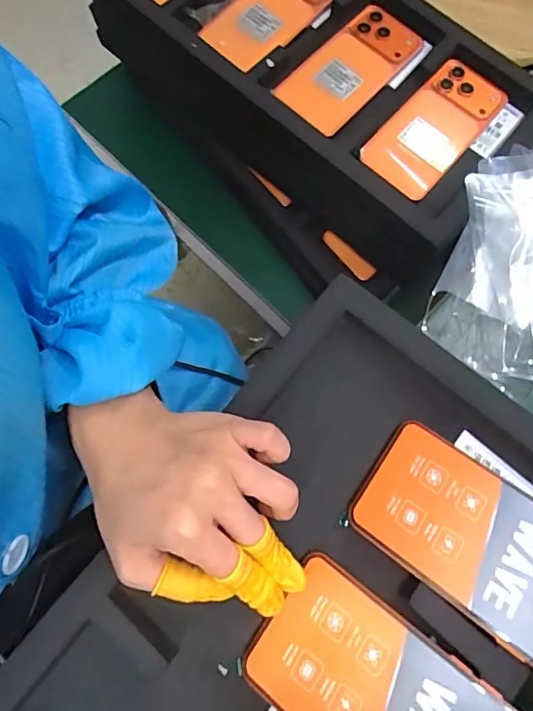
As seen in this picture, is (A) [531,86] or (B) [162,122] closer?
(A) [531,86]

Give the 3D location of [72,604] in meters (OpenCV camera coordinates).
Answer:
(-0.106, 0.135, 0.295)

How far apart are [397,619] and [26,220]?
29.1cm

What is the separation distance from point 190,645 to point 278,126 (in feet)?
1.347

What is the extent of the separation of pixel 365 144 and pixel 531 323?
0.727 feet

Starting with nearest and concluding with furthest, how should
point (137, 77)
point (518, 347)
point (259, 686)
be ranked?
point (259, 686) → point (518, 347) → point (137, 77)

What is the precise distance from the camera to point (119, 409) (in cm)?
29.6

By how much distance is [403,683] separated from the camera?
27.6cm

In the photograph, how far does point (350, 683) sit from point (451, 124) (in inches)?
17.74

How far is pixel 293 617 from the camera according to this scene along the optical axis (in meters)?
0.296

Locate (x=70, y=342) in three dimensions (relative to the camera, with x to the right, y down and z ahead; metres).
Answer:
(-0.112, -0.010, 0.288)

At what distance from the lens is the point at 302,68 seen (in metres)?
0.444

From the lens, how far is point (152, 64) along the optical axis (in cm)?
52.4

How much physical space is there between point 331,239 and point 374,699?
41.6 centimetres

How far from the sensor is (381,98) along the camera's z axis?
46.2 cm

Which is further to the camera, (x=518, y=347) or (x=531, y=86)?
(x=531, y=86)

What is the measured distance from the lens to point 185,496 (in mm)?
255

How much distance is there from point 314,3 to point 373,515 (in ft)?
1.607

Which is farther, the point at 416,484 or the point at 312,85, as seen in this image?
the point at 312,85

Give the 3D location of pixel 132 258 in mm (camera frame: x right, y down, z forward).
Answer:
(-97, -73, 354)

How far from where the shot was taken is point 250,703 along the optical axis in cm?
30.0

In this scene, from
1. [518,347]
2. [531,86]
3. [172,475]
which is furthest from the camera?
[531,86]

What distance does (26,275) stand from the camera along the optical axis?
10.88 inches
